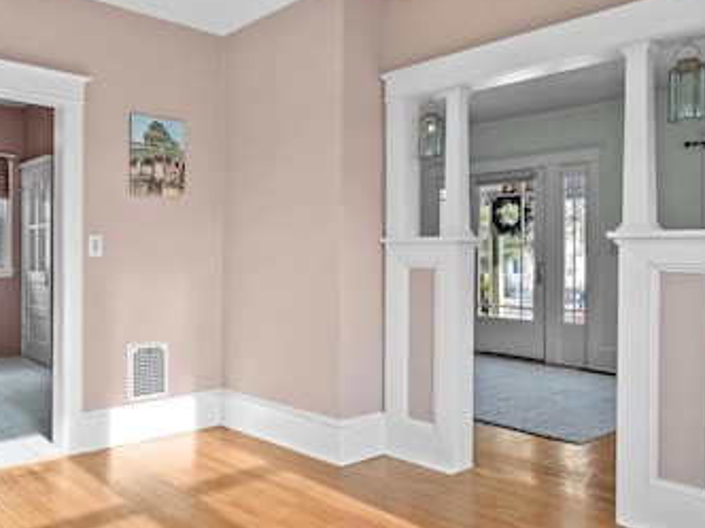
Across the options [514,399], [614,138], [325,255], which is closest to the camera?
[325,255]

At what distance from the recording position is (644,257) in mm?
3298

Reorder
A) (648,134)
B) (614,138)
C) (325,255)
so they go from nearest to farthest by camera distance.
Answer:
1. (648,134)
2. (325,255)
3. (614,138)

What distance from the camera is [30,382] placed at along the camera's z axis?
18.4 ft

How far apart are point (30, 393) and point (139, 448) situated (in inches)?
67.8

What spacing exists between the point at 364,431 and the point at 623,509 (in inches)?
53.4

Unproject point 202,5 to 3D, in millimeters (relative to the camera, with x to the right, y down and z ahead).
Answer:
(-981, -1700, 4294)

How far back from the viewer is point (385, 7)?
166 inches

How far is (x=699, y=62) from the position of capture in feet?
11.4

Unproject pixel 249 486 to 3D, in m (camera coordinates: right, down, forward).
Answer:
(-0.55, 1.16, 3.55)

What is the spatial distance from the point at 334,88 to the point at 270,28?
76 cm

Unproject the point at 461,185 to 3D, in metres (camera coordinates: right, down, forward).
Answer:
(0.59, -0.45, 3.99)

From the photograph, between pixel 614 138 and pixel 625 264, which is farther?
pixel 614 138

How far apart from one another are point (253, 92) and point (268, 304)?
4.69 feet

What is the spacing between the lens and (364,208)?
13.5 ft

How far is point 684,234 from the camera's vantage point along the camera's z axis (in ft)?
10.3

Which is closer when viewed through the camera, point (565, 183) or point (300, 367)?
point (300, 367)

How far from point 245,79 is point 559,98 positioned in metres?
3.69

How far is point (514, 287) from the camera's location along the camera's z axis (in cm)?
818

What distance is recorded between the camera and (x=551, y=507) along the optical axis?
3.54 metres

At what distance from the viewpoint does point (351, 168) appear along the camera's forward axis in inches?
158

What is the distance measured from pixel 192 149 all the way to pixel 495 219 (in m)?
4.67
